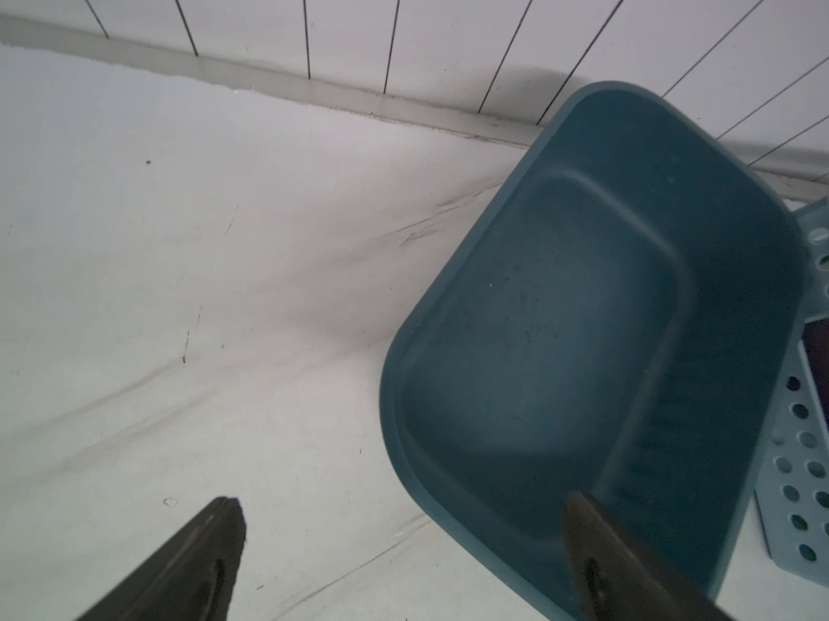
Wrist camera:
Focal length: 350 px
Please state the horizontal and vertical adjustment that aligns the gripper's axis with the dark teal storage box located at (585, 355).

Shift 12.7 centimeters to the right and 3.9 centimeters down.

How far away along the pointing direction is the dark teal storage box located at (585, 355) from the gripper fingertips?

Roughly 12.6 centimeters.

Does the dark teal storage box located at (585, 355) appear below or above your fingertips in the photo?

In the photo, the dark teal storage box located at (585, 355) is above the fingertips.

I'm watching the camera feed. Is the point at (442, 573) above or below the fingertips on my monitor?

In the shot, the point at (442, 573) is below the fingertips.

